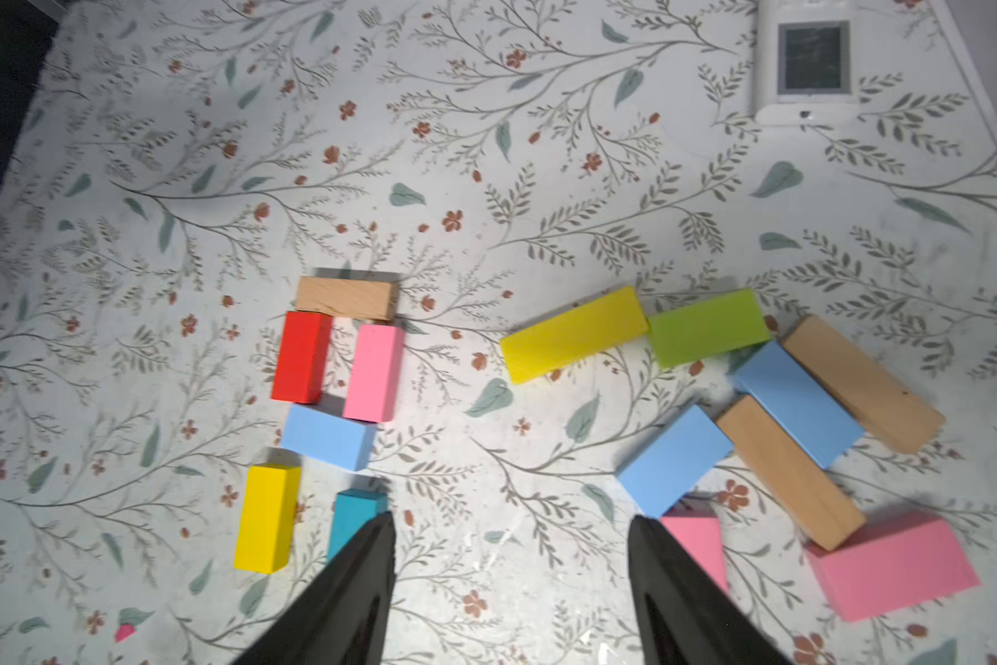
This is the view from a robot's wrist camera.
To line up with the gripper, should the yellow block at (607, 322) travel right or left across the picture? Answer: left
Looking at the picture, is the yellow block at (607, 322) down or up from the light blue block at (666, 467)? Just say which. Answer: up
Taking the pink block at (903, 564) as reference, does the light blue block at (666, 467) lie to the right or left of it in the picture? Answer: left
